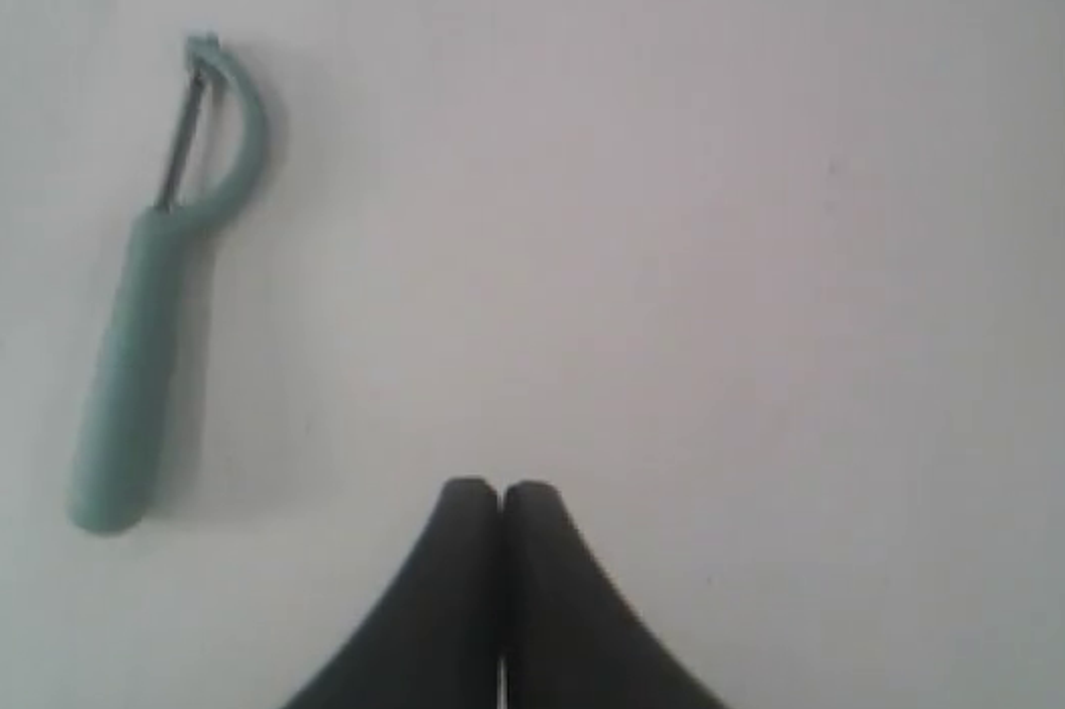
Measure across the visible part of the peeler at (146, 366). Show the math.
True size: about 15.2 cm
Edges: (97, 531), (238, 61)
Size in pixels = sqrt((238 - 97)^2 + (531 - 61)^2) = 491 px
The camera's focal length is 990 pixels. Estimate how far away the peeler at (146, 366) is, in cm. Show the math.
Depth = focal length * true size / size in pixels = 990 * 15.2 / 491 = 30.6 cm
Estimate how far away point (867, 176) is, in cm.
32.7
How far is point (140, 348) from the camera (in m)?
0.297
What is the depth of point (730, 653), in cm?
30.0
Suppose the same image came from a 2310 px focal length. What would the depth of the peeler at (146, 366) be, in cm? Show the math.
Depth = focal length * true size / size in pixels = 2310 * 15.2 / 491 = 71.5 cm
